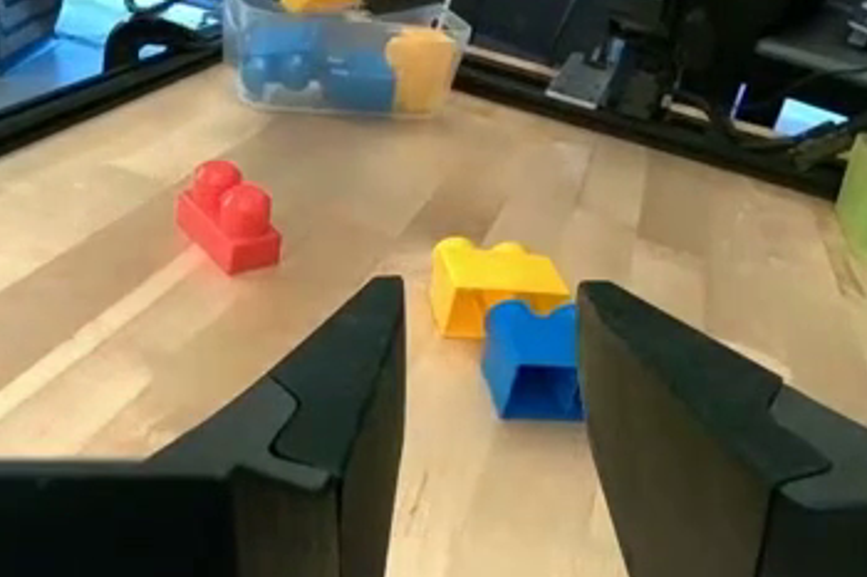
If the red block near column 224, row 206 and the blue block near column 531, row 342 are sorted by x with reverse=False, which ends up last, the blue block near column 531, row 342 or the red block near column 224, row 206?
the blue block
Which edge should a side-to-side scan start from, right or left, if the red block near column 224, row 206 is meant to come after the blue block near column 531, row 342?
right
